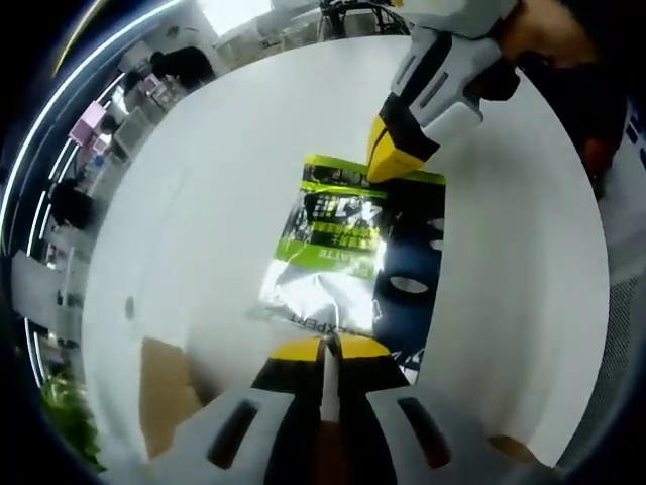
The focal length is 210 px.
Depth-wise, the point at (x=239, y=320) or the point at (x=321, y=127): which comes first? The point at (x=239, y=320).
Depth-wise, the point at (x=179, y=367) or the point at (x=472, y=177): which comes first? The point at (x=179, y=367).
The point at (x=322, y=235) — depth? Approximately 0.160 m.
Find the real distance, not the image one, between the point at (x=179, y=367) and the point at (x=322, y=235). Roughly 0.152 m.
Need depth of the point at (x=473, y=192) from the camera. Depth: 0.140 m.
